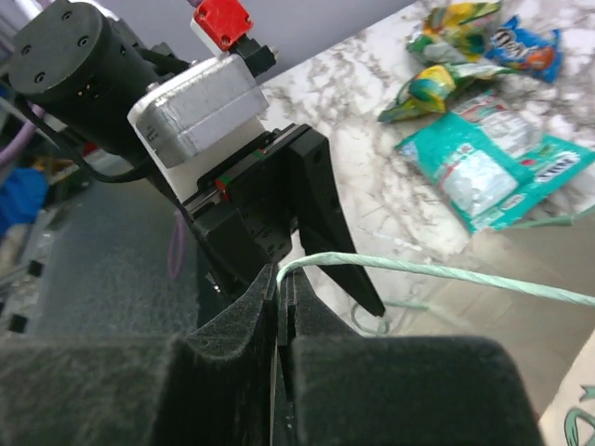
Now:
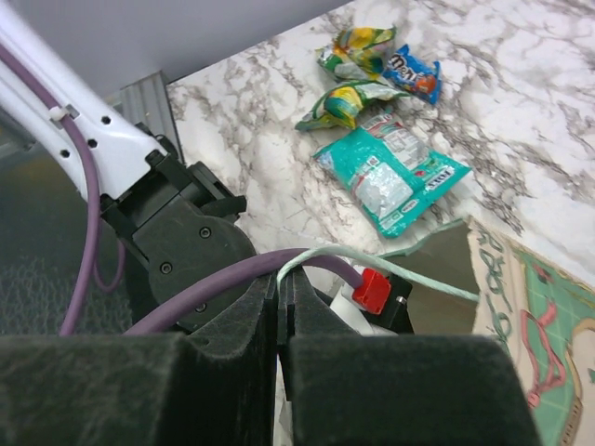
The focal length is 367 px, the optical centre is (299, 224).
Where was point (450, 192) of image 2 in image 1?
[571, 186]
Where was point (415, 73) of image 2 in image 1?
[526, 48]
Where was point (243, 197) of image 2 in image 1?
moved
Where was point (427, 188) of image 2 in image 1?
[538, 180]
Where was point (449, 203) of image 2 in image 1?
[570, 200]
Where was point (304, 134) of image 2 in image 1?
[388, 126]
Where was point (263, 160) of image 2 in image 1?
[341, 155]
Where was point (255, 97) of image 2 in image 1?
[337, 92]
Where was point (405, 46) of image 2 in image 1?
[514, 18]
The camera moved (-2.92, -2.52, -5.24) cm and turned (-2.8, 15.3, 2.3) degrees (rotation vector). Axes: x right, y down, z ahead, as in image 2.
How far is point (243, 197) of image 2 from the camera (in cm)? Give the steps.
Same point in image 1: it moved, so can't triangulate
Depth by eye ≈ 28.8 cm
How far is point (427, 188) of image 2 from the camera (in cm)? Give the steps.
Same point in image 1: (538, 180)
Lens distortion: small
Corrected for the turn = (538, 180) rotated by (2.8, -15.3, -2.3) degrees = (416, 161)
Disparity in y = 161 - 188 = -27 px
Pixels from centre = 161 - 224 = -63 px
Depth = (focal length × move down - pixels from centre × move ahead) / disparity = (367 × (-2.52) - (-63) × (-5.24)) / (-27) = (-924.84 - 330.12) / (-27) = -1254.96 / (-27) = 46.5 cm
